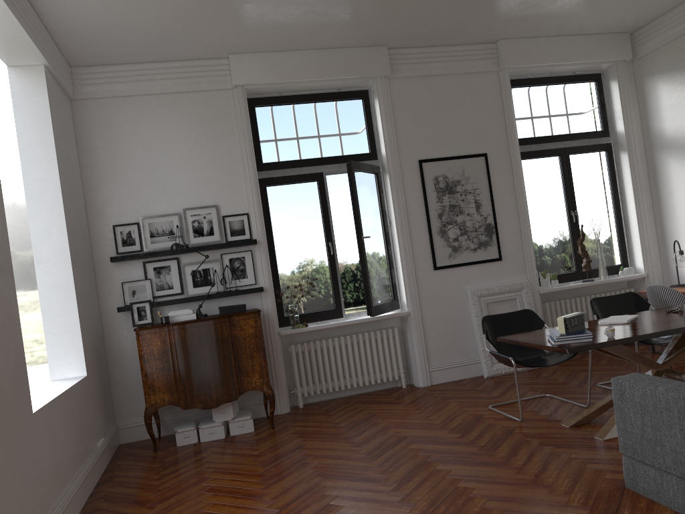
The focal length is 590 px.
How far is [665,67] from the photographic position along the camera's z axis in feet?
23.7

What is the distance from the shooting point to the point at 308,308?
7.00 m

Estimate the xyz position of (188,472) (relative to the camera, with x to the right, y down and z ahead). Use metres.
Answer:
(-1.28, 1.68, 4.93)

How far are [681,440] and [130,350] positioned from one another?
515 cm

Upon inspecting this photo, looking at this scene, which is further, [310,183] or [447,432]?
[310,183]

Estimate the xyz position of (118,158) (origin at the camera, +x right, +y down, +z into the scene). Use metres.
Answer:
(-2.38, -1.18, 6.32)

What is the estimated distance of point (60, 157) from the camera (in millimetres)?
5396

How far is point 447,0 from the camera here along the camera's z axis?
589cm

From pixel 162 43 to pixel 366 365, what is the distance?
13.5ft

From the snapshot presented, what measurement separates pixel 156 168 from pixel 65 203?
1250 millimetres

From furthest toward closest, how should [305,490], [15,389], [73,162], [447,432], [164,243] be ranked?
[164,243] → [73,162] → [447,432] → [305,490] → [15,389]

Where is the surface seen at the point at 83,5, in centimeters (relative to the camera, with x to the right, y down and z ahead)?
(-218, -223, 500)

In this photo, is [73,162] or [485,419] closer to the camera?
[485,419]

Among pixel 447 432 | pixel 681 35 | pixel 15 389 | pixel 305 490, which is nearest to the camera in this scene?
pixel 15 389

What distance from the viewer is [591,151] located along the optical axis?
7856mm

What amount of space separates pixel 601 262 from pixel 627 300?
179cm

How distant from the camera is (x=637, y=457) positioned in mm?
3326

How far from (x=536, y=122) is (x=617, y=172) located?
1.33 m

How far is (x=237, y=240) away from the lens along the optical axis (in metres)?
6.53

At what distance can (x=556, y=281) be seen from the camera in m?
7.53

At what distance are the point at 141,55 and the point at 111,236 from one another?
6.29 feet

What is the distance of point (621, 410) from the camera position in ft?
11.2

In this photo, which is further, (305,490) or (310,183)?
(310,183)
